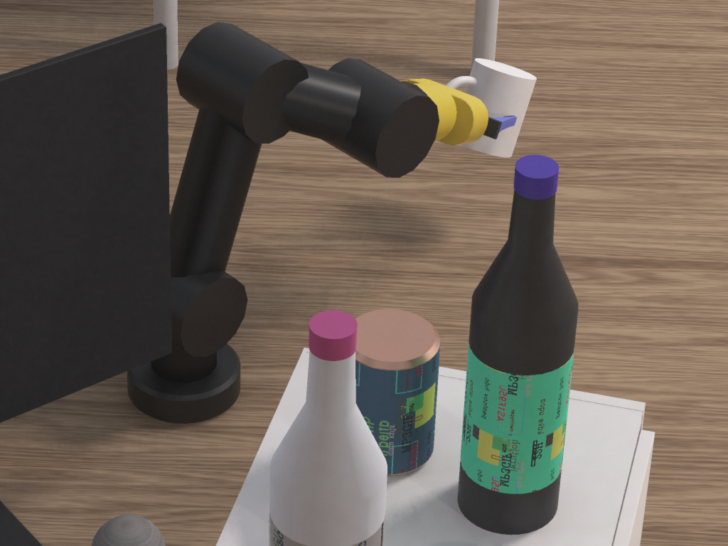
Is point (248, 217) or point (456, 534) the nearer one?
point (456, 534)

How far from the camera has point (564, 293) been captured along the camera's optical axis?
167.8cm

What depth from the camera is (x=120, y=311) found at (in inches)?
84.21

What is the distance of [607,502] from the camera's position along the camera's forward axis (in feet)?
5.943

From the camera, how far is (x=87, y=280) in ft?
6.876

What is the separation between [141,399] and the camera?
7.626ft

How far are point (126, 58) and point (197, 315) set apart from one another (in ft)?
1.119

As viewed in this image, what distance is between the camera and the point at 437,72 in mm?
2885

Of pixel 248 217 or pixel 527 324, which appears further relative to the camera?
pixel 248 217

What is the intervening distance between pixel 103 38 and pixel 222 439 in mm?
786

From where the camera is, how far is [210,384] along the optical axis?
7.612 ft

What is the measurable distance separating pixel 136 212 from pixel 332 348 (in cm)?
65.2

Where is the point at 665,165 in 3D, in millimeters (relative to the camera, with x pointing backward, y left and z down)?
(-2733, -344, -123)

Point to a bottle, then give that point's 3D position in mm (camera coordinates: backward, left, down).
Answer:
[328, 453], at (-1509, 22, 114)

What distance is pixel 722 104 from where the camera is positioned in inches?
112.10

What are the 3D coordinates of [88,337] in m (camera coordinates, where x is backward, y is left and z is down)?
(-2.131, 0.245, 0.057)

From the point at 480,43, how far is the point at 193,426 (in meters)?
0.734

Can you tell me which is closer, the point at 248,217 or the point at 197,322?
the point at 197,322
